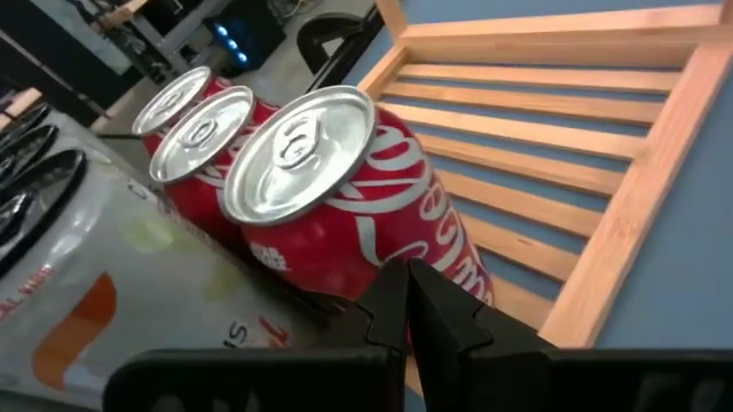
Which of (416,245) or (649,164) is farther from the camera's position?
(649,164)

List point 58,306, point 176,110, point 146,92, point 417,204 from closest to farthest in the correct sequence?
point 58,306
point 417,204
point 176,110
point 146,92

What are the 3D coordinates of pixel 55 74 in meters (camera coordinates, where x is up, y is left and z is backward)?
(1.051, 2.452, -2.856)

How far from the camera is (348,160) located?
10.3 cm

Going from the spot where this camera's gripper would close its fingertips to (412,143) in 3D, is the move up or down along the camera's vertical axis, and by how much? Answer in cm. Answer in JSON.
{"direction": "up", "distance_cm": 4.0}

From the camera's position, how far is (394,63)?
1.139 feet

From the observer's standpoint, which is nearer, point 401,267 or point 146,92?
point 401,267

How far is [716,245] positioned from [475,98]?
18.1 centimetres

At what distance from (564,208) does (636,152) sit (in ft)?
0.169

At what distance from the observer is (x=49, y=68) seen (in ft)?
9.275

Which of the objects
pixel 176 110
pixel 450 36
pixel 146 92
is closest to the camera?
pixel 176 110

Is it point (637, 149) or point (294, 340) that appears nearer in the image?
point (294, 340)

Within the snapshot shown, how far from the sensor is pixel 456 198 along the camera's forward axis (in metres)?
0.250

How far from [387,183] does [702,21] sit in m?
0.236

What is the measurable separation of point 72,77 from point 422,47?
3.663 meters

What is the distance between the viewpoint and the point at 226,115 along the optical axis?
0.502ft

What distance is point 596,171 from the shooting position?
0.209 meters

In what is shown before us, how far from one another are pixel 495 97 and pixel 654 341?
19.5 cm

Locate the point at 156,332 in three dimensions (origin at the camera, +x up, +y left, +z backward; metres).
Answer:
(-0.032, 0.056, -0.097)

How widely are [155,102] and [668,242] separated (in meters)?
0.281

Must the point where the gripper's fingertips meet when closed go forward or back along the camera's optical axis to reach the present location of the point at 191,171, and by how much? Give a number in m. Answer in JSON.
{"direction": "forward", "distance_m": 0.027}

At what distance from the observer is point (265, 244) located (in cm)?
11.1

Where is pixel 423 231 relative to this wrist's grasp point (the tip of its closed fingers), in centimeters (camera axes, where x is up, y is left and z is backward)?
(1.2, -0.7, -0.7)

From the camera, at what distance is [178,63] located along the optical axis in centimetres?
226.1

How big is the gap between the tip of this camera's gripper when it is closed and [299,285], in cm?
3.5

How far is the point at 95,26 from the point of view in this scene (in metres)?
2.209

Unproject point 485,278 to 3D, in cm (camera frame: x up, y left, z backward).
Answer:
(-3.2, -5.4, -17.3)
